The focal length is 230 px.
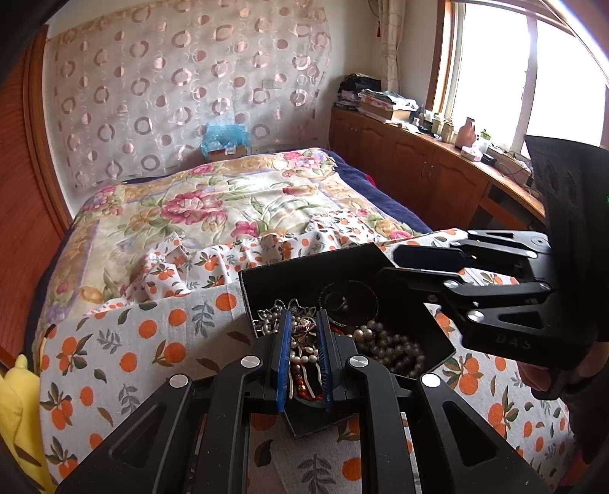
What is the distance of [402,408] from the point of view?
6.5 centimetres

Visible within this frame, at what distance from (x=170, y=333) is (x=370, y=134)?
72.50 inches

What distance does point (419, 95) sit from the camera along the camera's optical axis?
1.39 meters

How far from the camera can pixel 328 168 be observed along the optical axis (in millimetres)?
1191

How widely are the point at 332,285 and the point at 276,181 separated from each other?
91.7 centimetres

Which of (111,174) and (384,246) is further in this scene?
(111,174)

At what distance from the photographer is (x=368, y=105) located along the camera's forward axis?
147.1 cm

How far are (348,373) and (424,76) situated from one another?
2.13 m

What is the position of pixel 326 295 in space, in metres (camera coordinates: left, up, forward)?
(-0.022, -0.035, 0.222)

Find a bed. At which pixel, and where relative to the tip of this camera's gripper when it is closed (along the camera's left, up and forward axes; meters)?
(126, 342), offset (0.173, -0.047, 0.038)

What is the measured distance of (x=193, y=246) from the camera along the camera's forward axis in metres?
0.65

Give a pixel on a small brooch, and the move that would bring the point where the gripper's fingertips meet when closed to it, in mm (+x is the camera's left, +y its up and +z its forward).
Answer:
[305,329], offset (-1, -22, 54)

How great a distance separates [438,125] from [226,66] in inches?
64.02

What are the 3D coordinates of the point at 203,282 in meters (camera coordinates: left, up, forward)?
(0.260, -0.063, 0.565)

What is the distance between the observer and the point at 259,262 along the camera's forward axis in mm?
630

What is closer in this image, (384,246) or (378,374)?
(378,374)

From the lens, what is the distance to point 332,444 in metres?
0.13

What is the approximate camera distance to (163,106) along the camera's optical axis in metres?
1.22

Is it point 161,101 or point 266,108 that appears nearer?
point 161,101
